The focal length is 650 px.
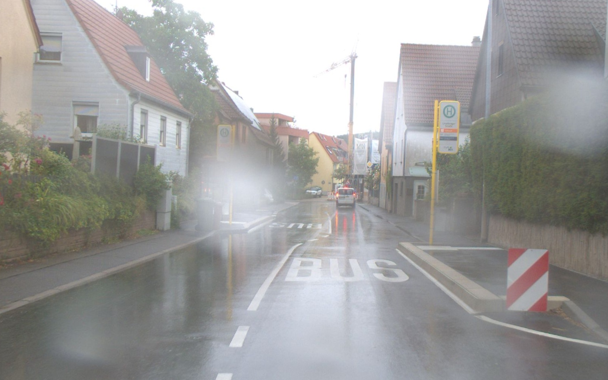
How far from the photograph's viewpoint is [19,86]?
52.8ft

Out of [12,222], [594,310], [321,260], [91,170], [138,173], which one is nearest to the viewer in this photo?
[594,310]

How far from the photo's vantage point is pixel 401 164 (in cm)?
4191

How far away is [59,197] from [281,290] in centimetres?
607

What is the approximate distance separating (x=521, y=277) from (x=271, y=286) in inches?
167

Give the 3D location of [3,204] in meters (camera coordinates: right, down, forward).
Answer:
(-5.04, 0.24, 11.12)

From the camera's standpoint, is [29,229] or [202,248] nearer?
[29,229]

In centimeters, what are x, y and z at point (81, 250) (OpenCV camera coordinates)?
(-496, 127, 1473)

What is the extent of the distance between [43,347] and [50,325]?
1.26 metres

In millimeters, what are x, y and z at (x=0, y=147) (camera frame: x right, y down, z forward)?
(-5215, -690, 11408)

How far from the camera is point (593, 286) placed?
7.83m

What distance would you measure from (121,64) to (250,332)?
21335mm

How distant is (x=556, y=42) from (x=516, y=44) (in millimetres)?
1592

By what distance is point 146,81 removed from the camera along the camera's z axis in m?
29.4

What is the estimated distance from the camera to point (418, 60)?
137 feet

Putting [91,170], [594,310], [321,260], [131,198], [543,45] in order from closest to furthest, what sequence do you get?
[594,310] → [321,260] → [91,170] → [131,198] → [543,45]

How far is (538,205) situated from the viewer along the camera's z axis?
1323 cm

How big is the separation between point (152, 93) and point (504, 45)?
14.8 m

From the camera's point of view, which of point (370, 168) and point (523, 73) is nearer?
point (523, 73)

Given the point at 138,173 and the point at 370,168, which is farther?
the point at 370,168

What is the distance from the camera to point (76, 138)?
24778mm

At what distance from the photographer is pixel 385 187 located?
55595 millimetres

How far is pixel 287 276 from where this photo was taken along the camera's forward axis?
1162 centimetres
